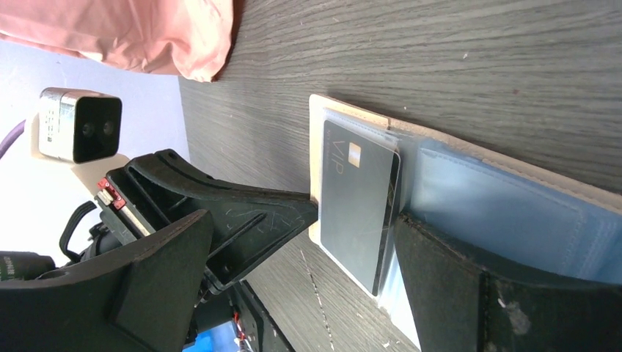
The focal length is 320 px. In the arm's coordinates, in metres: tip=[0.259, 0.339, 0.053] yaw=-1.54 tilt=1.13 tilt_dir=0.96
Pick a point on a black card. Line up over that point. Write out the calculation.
Black card: at (359, 164)
Where the gripper would land: (354, 205)
Offset right in the image ~ 0.005 m
Offset up in the image ~ 0.024 m
Image right, in the arm's axes = (cos(yaw), sin(yaw)) = (cos(-1.54), sin(-1.54)) = (0.031, -1.000)
Image up, in the arm's axes = (-sin(yaw), cos(yaw)) = (1.000, 0.031)
Move = offset right * image right + offset up * image up = 0.005 * (0.031, -1.000) + 0.024 * (1.000, 0.031) = (0.024, -0.004) m
New position = tip + move = (0.259, 0.339) + (0.024, -0.004) = (0.283, 0.335) m
Length of the move = sqrt(0.024**2 + (-0.004)**2) = 0.024 m
Lined up before the move (within 0.02 m)? 0.024 >= 0.02, so no
